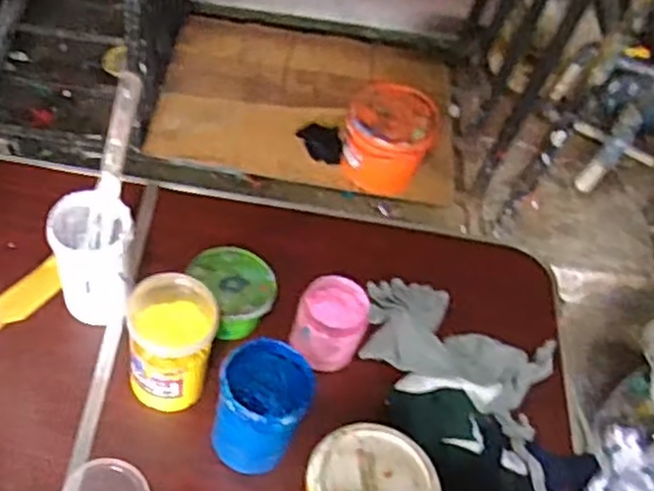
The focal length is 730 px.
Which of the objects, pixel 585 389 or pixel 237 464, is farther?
pixel 585 389

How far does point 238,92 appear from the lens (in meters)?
2.224

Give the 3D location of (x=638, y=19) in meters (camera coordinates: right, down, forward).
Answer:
(0.490, -0.359, 1.339)

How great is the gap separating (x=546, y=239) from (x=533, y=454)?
114.9 centimetres

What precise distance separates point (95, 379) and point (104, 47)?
1577mm

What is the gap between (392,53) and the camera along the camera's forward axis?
7.656 ft

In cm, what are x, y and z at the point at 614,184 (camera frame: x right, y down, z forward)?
(72.3, -14.6, 207.7)

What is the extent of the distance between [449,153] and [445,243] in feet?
3.268

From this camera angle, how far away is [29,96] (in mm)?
1945

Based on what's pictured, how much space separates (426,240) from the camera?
3.596 feet

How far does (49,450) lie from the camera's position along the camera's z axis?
0.787 metres

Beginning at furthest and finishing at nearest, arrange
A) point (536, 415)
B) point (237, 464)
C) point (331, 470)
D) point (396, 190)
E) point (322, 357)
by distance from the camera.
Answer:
point (396, 190) → point (536, 415) → point (322, 357) → point (237, 464) → point (331, 470)

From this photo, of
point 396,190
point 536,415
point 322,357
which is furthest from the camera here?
point 396,190

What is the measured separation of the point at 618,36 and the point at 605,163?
68.5 cm

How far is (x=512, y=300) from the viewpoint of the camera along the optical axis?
3.544ft

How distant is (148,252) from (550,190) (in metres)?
1.356

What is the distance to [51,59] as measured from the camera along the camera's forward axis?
209.3 centimetres

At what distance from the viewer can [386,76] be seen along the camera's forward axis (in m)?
2.343

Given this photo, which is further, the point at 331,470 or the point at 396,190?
the point at 396,190

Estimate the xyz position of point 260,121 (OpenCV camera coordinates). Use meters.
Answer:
(-0.188, -0.325, 1.974)

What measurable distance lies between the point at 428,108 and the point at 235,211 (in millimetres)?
1013

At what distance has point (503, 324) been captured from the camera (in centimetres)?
107.8

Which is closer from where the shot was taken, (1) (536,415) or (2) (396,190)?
(1) (536,415)
